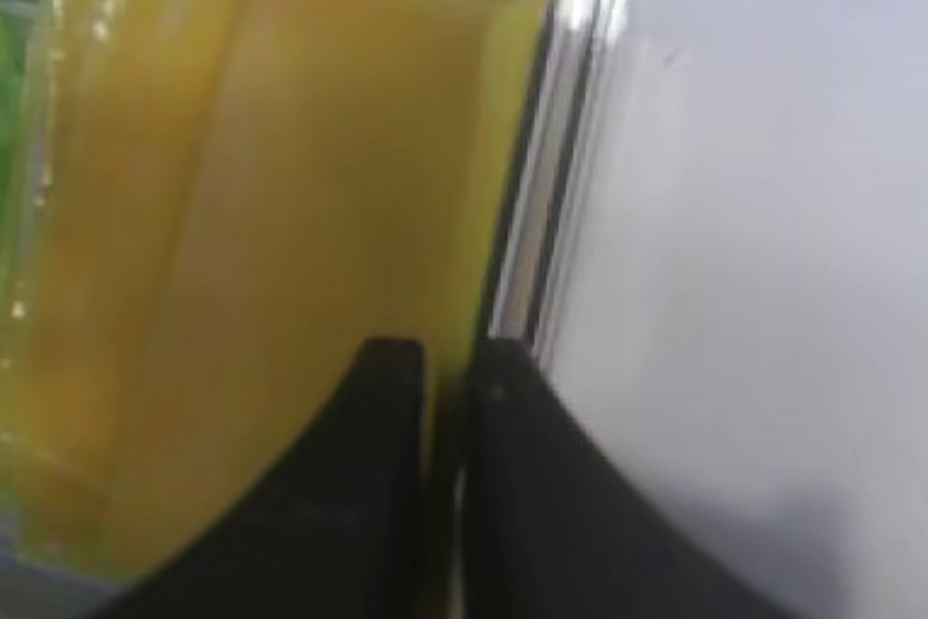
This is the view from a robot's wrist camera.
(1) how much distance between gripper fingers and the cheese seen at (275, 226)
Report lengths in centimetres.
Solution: 5.5 cm
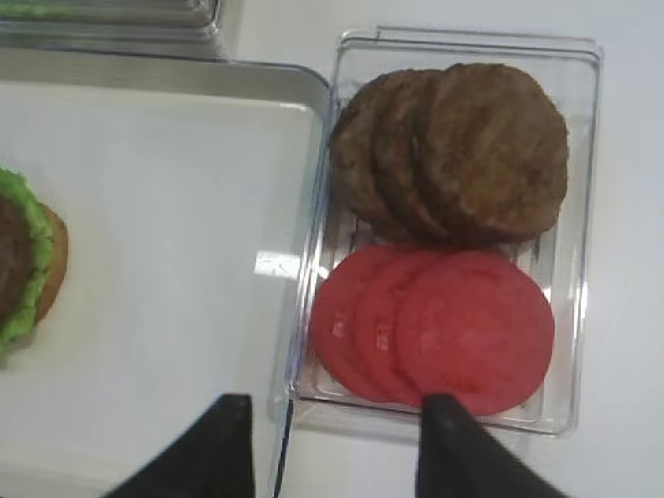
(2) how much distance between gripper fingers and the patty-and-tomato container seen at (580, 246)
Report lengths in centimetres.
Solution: 27.2 cm
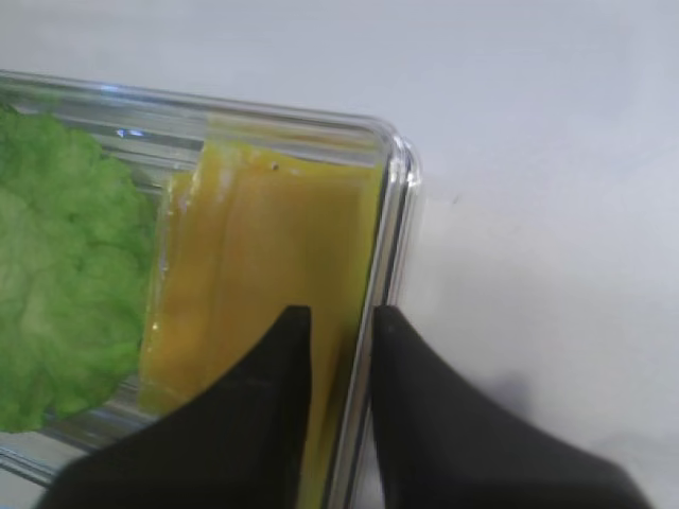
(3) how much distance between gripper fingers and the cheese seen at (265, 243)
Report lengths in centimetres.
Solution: 5.5 cm
